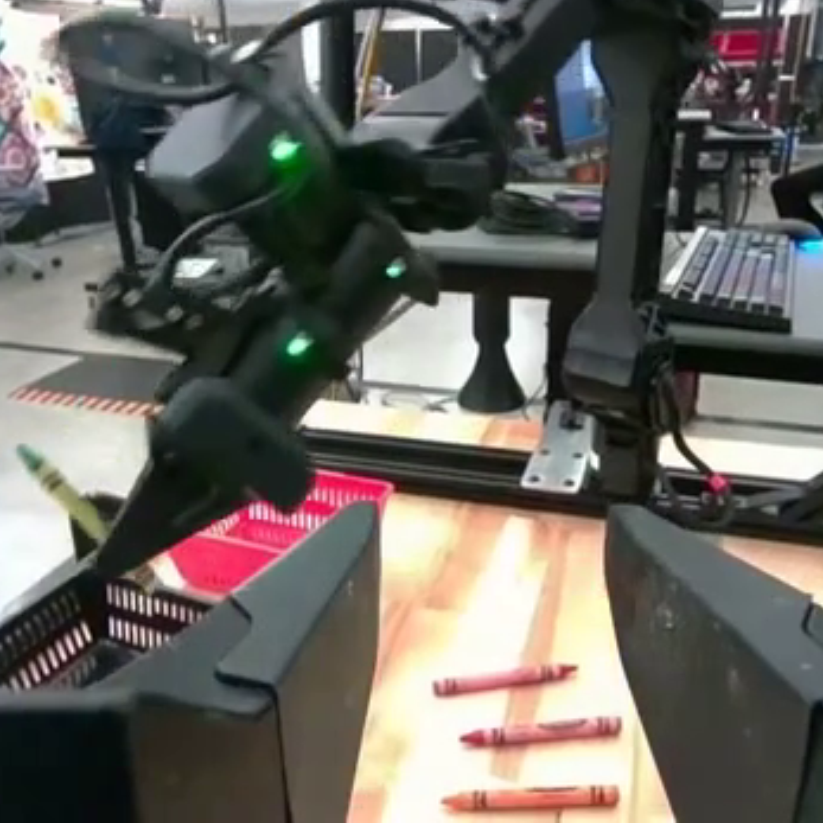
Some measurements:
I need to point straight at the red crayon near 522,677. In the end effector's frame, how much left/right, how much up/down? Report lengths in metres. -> right by 0.049 metres, down by 0.268 metres
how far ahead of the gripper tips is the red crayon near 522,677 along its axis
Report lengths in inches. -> 11.6 inches
